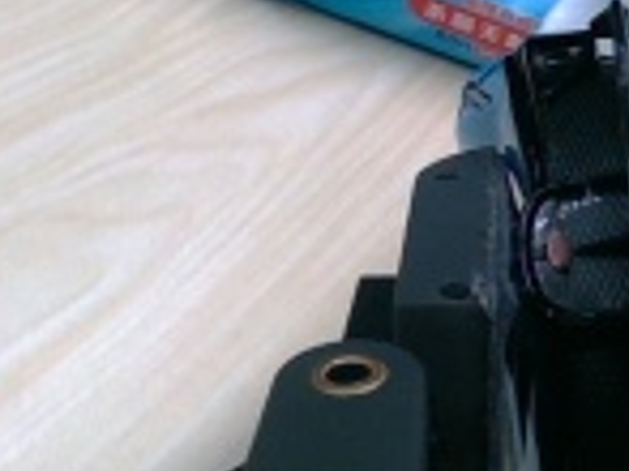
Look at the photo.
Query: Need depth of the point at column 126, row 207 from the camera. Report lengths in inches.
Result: 10.4
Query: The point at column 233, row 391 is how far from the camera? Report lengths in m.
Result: 0.229
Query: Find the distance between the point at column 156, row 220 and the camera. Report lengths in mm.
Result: 261
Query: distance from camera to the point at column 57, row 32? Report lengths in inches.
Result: 12.1
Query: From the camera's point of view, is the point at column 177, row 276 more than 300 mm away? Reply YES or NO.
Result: NO.
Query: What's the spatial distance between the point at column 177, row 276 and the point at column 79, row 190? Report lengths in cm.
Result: 3.8
